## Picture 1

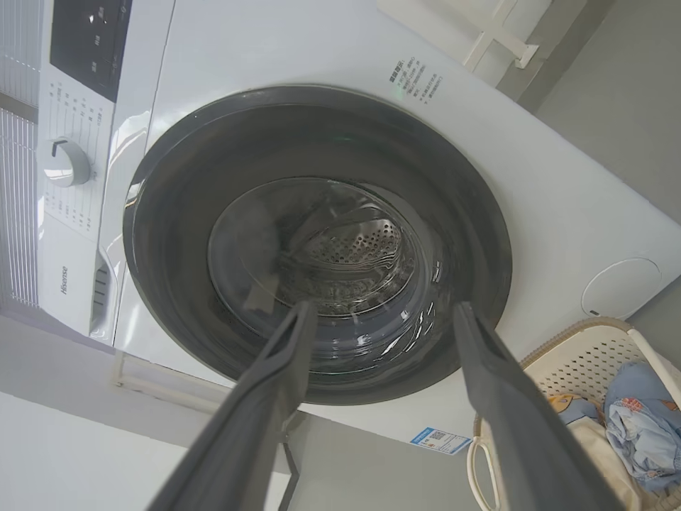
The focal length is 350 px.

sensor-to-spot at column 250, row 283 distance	52.9 centimeters
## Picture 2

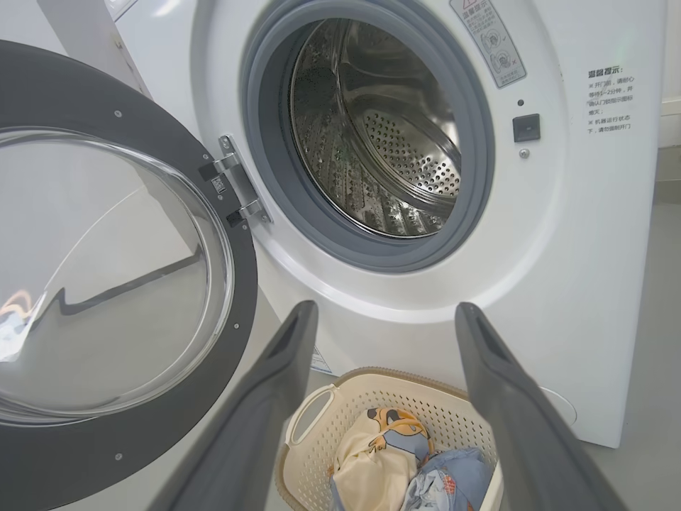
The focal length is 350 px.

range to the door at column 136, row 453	44.0 centimeters
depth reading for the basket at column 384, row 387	56.3 centimeters
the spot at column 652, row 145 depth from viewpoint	24.4 centimeters
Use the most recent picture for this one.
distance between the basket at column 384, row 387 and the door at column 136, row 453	35.1 centimeters
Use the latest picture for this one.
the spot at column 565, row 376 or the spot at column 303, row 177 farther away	the spot at column 303, row 177
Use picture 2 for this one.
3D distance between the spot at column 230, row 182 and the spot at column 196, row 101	11.1 centimeters
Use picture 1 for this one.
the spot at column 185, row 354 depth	58.8 centimeters
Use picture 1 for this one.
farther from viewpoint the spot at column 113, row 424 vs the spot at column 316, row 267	the spot at column 113, row 424
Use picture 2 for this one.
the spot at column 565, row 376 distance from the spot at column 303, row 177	46.8 centimeters
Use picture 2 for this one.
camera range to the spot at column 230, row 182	54.7 centimeters
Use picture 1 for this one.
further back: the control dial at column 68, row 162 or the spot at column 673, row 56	the spot at column 673, row 56
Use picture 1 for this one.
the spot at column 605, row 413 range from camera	39.5 centimeters
